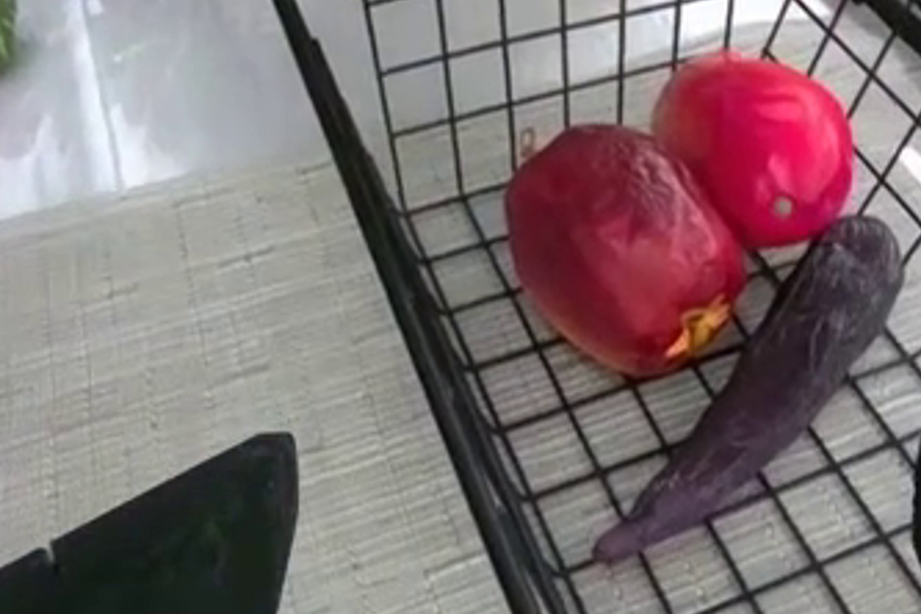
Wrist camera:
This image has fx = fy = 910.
Operator: Which half of the frame is the worse place to drop a tool that must not touch the red-orange mango, left or right?
Robot: Right.
Operator: If a left-to-right scan line sweeps across the photo, does it pass the gripper before or after the dark eggplant?
Robot: Before.
Operator: Turn this picture upside down. Is the red-orange mango then on the right or left of the dark eggplant?
Robot: Right.
Operator: Does dragging the red fruit at (756,142) leftward take it away from the middle of the image?
Robot: No.
